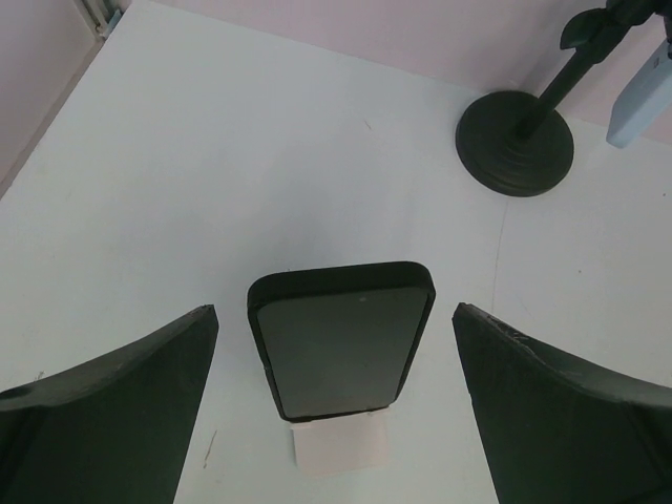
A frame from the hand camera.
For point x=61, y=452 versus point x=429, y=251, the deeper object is point x=429, y=251.
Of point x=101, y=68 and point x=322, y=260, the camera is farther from point x=101, y=68.
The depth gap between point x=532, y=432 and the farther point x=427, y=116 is 32 centimeters.
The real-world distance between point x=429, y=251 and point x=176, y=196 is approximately 23 centimeters.
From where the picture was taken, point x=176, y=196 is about 36 centimeters away.
